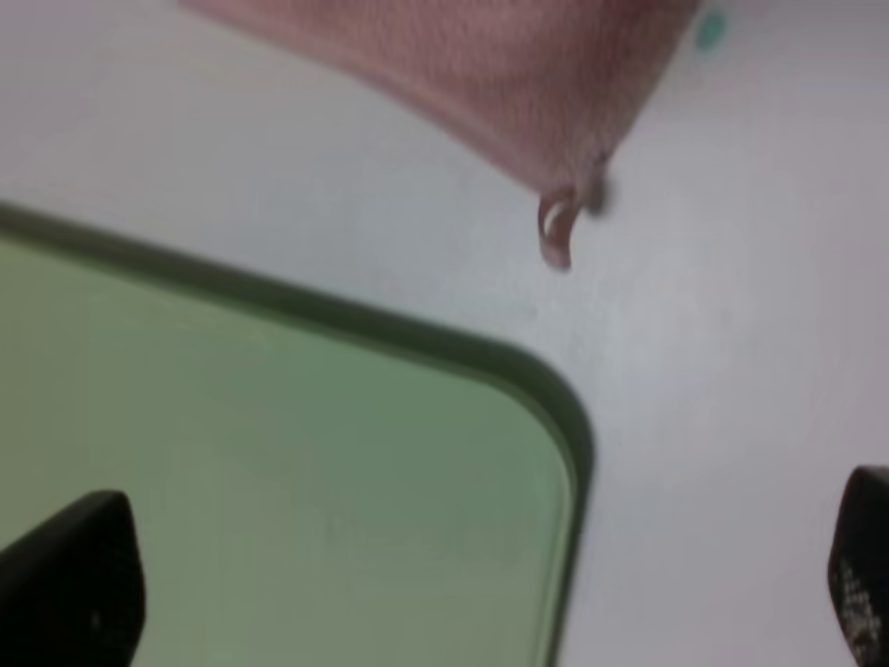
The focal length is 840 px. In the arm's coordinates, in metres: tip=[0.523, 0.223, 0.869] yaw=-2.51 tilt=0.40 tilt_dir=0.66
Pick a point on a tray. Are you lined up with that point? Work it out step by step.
Tray: pixel (278, 471)
Going straight down, the gripper lands at: (646, 268)
Gap right in the picture ≈ -0.128 m
Gap up in the picture ≈ -0.094 m
Picture right, in the arm's axes = (cos(yaw), sin(yaw)) = (cos(-2.51), sin(-2.51)) = (-0.807, -0.590)
Picture up, in the arm's axes = (-sin(yaw), cos(yaw)) = (0.590, -0.807)
Move = gap right · picture right + gap up · picture up = -0.128 · (-0.807, -0.590) + (-0.094) · (0.590, -0.807) = (0.048, 0.151) m
Goal = tip + move = (0.523, 0.223) + (0.048, 0.151) = (0.571, 0.374) m
Distance to move = √(0.048² + 0.151²) = 0.158 m
Lined up (within 0.02 m)? 0.158 ≥ 0.02, so no
